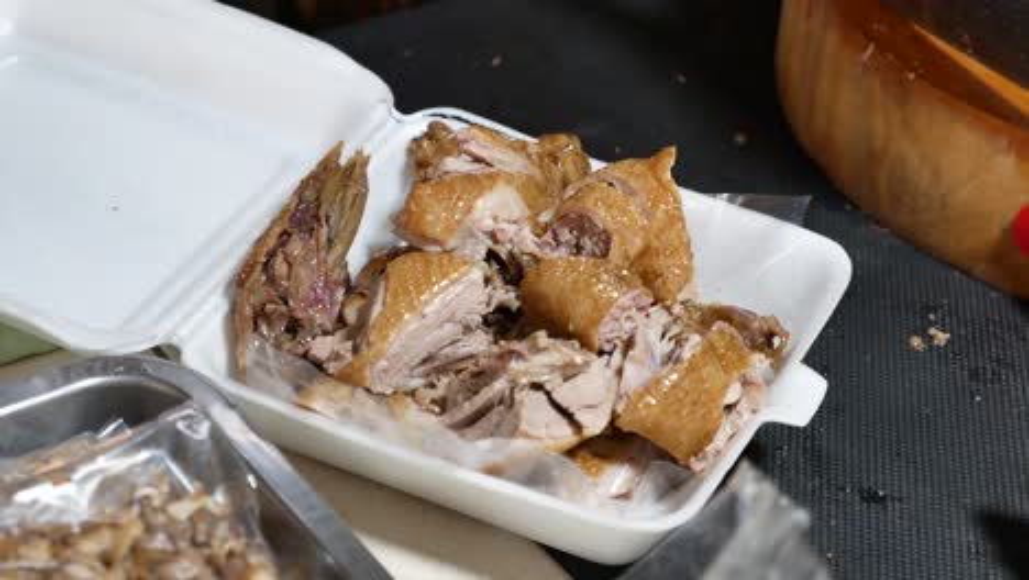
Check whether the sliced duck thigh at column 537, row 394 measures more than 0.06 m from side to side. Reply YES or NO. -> NO
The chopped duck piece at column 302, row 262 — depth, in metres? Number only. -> 0.659
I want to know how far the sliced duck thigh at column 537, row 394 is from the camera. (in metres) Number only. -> 0.616
